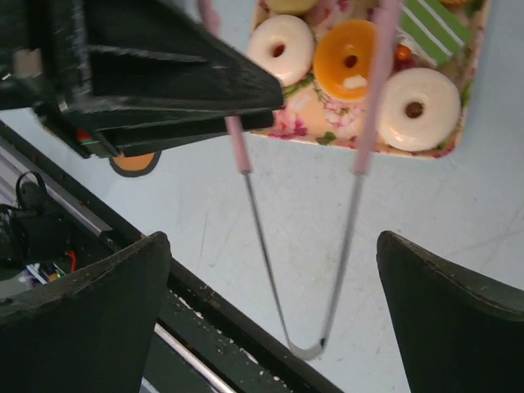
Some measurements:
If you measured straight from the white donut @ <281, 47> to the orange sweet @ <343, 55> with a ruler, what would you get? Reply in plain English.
They're about 0.066 m apart.
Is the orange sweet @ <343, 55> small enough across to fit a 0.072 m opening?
Yes
